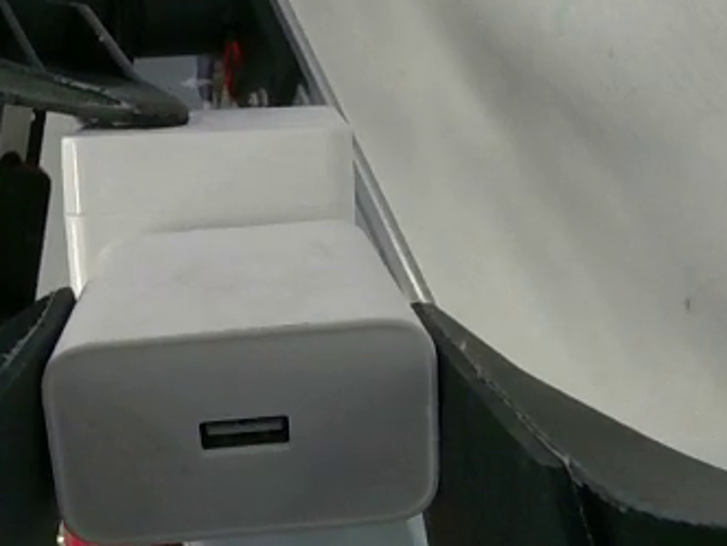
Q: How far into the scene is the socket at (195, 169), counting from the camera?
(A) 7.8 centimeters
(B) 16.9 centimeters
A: B
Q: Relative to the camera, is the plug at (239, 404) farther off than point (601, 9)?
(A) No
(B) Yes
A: A
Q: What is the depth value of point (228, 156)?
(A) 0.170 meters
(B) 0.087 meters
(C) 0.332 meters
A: A
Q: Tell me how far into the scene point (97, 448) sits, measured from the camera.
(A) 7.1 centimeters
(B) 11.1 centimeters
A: B
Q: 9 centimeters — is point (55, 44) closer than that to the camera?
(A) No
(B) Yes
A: A
